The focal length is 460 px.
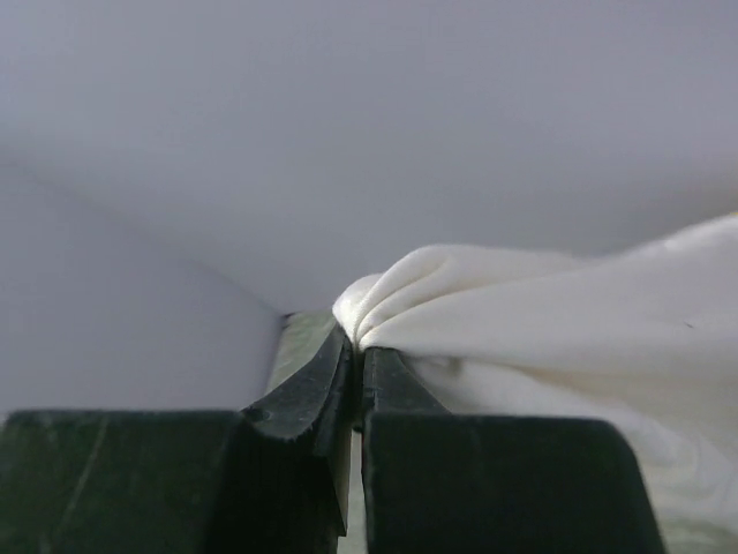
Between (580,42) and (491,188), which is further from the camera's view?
(491,188)

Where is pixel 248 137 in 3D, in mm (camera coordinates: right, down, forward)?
(-173, -182, 600)

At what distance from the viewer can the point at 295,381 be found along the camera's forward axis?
0.094 metres

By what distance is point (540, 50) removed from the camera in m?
0.420

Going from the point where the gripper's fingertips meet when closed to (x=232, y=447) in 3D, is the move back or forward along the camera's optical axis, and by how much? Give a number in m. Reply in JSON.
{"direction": "back", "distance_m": 0.116}

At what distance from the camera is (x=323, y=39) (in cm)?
45.4

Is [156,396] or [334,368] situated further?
[156,396]

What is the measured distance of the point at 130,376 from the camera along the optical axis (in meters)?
0.818

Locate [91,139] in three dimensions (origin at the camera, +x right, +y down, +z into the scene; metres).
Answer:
(-0.428, -0.202, 0.668)

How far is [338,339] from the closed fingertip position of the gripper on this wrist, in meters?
0.027

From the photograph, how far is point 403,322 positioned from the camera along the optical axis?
128mm

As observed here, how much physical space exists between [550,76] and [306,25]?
0.246m

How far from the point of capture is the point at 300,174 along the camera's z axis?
645 millimetres

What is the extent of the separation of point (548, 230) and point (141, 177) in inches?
25.13

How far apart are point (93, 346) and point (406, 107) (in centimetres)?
66.8

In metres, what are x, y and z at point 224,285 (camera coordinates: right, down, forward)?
(-0.342, 0.024, 1.003)

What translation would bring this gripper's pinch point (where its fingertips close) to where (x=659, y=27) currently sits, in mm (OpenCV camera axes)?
(244, -229, 232)

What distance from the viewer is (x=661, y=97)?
1.427 feet

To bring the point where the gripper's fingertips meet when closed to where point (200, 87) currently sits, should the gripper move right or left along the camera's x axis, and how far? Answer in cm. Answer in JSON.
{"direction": "left", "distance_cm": 20.9}

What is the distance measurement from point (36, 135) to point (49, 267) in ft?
0.691

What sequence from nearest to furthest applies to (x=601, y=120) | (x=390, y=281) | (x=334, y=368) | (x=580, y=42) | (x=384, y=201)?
(x=334, y=368) < (x=390, y=281) < (x=580, y=42) < (x=601, y=120) < (x=384, y=201)

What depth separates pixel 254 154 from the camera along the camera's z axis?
0.626 meters

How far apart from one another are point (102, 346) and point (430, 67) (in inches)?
28.19

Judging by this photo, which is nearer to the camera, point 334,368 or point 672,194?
point 334,368

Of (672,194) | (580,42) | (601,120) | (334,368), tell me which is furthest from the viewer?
(672,194)

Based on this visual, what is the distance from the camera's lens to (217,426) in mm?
33

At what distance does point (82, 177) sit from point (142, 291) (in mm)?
226
